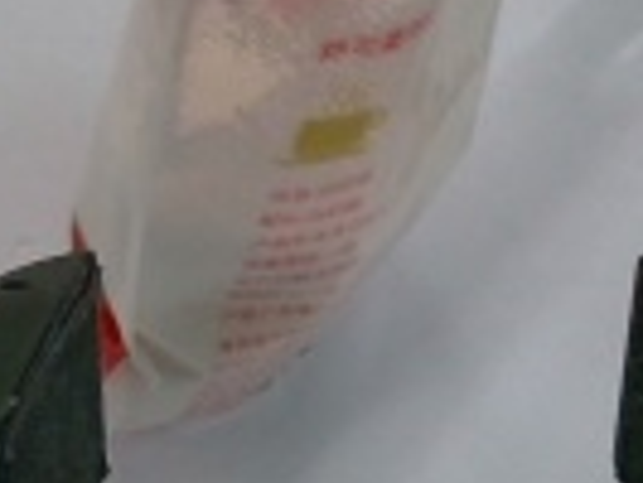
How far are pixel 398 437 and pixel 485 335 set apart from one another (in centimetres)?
3.8

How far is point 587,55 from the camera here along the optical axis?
0.326 m

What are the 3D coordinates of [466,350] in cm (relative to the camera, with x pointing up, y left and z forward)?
(-2.7, -3.5, 26.0)

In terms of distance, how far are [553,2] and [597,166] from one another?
0.201 ft

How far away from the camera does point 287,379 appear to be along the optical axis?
24.2cm

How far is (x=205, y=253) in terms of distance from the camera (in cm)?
15.6

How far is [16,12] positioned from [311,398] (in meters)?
0.130

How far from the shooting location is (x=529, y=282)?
0.276 metres

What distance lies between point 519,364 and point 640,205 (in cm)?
6.8

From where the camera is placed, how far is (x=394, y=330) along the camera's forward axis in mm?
257

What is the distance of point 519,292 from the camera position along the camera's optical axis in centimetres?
27.3

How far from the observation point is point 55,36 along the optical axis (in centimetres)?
27.8

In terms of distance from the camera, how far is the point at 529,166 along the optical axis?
0.972ft

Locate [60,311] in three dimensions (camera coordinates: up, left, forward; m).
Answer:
(-0.006, 0.023, 0.092)

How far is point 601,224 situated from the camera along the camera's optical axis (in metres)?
0.292

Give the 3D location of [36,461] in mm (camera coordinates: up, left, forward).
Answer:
(-17, 22, 78)
